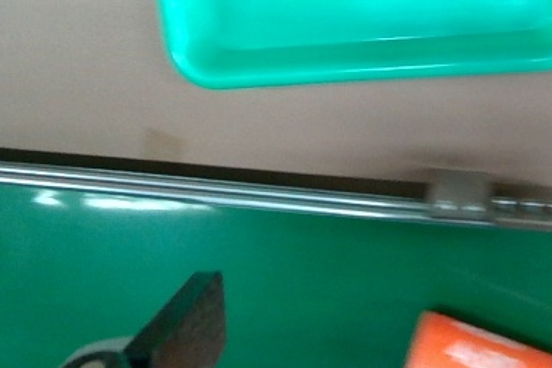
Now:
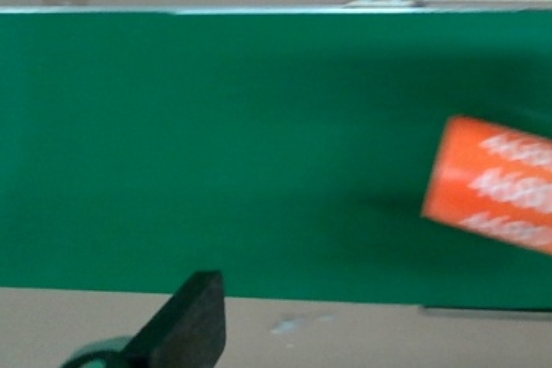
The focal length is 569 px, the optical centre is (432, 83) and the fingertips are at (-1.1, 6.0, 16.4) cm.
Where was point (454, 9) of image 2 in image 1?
[520, 229]
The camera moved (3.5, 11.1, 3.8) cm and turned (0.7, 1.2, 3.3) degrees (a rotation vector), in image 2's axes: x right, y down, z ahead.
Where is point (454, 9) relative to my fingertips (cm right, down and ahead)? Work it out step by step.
Same point in image 1: (520, 229)
Lens distortion: small
Without the rotation = (520, 229) rotated by (-0.7, -1.2, -3.3) degrees = (517, 231)
Disparity in y = 231 - 9 = 222 px
Pixels from centre = 231 - 83 = 148 px
Depth = (focal length × move down - pixels from centre × move ahead) / disparity = (569 × 11.1 - 148 × 3.8) / 222 = (6315.9 - 562.4) / 222 = 5753.5 / 222 = 25.9 cm
Right of the camera = (x - centre x) × depth / focal length = (454 - 432) × 25.9 / 569 = 1.0 cm
Down from the camera = (y - centre y) × depth / focal length = (9 - 83) × 25.9 / 569 = -3.4 cm
Offset = (right, down, depth) - fingertips = (1.0, -3.4, 25.9) - (-1.1, 6.0, 16.4) = (2.1, -9.4, 9.5) cm
Between the fingers? no
